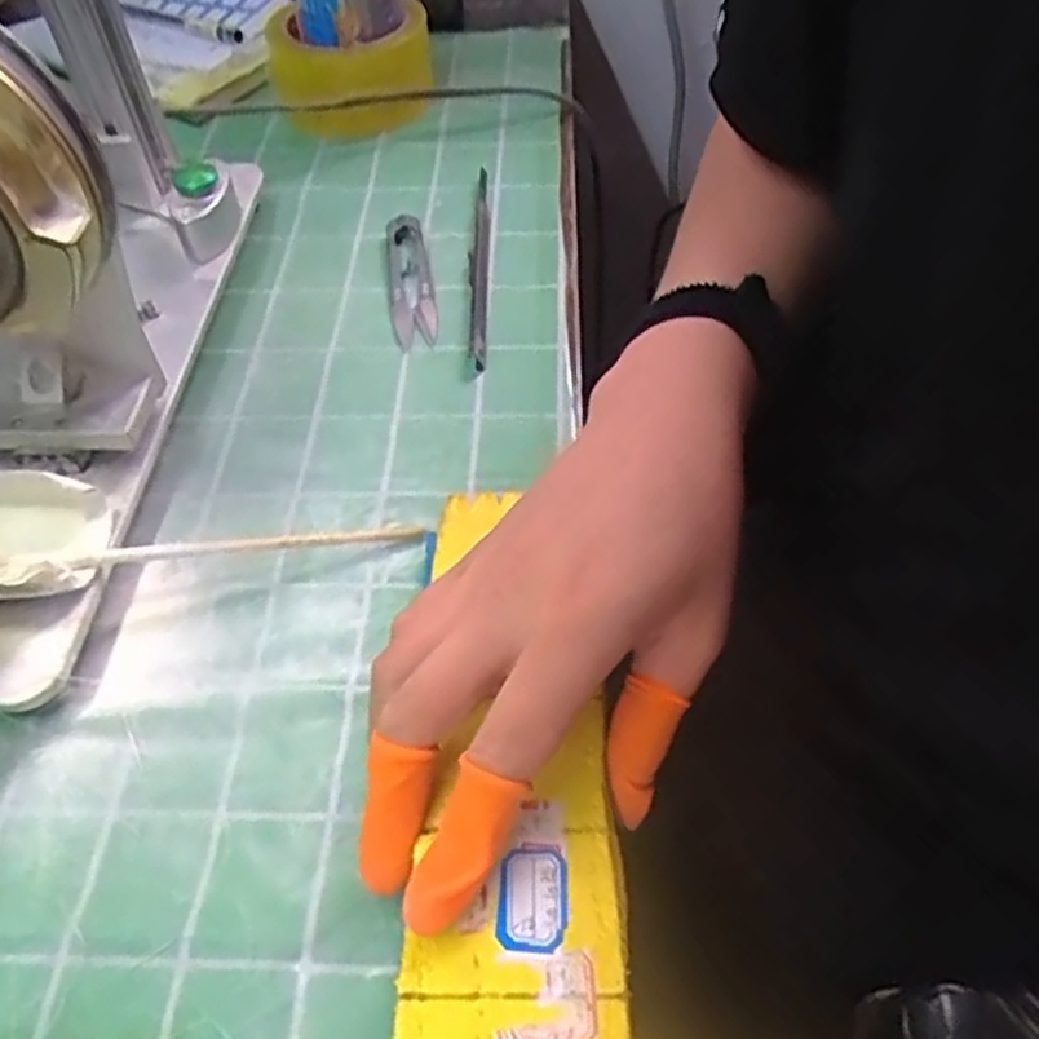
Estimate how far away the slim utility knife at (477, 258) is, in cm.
49.4
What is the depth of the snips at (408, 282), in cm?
48.8
